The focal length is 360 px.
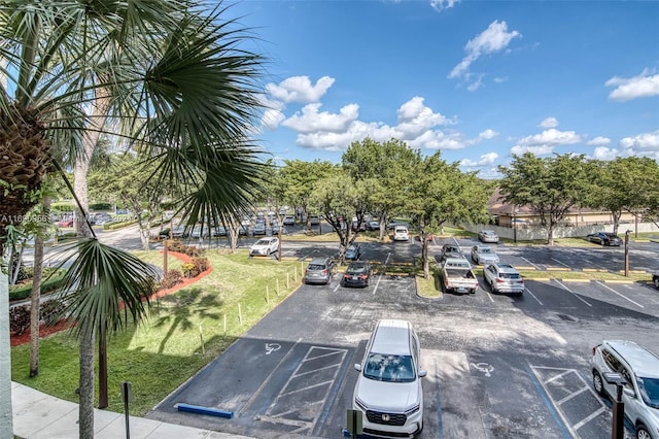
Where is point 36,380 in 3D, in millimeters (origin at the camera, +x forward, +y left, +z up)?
(9695, 7866, -4327)

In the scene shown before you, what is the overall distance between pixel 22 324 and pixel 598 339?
19883 mm

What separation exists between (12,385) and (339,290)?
44.1ft

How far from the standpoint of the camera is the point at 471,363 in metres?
11.1

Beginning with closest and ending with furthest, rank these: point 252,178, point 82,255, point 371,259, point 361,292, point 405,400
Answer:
point 82,255, point 252,178, point 405,400, point 361,292, point 371,259

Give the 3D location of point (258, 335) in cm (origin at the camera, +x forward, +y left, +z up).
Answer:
(1337, 261, -429)

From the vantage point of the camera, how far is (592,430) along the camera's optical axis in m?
7.99

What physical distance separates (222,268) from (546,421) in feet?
60.1

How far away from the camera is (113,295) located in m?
4.93

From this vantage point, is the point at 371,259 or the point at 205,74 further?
the point at 371,259

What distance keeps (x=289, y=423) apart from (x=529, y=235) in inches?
1442

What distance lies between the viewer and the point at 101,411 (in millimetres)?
8461

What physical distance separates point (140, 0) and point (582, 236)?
4546 cm

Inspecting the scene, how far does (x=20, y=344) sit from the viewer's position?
1170 cm

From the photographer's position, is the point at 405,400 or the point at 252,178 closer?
the point at 252,178

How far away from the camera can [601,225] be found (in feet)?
129

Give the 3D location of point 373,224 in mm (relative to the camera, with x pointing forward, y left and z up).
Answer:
(47062, -5704, -604)

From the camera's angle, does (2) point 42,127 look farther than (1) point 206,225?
No

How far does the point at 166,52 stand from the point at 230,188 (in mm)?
2097

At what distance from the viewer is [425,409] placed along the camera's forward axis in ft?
28.9

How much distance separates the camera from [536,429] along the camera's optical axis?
802 centimetres

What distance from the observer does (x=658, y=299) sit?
17.3 metres

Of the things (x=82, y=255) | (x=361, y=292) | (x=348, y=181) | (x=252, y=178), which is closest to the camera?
(x=82, y=255)
